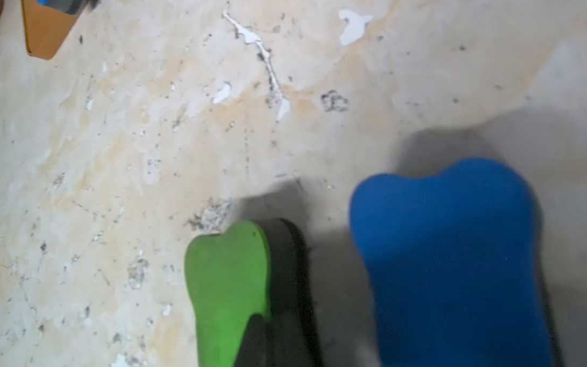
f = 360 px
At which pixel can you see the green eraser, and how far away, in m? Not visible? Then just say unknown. (227, 287), 0.103 m
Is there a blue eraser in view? Yes.
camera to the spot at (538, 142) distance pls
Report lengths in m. 0.088 m.
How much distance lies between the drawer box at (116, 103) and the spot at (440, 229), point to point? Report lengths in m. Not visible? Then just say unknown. unknown
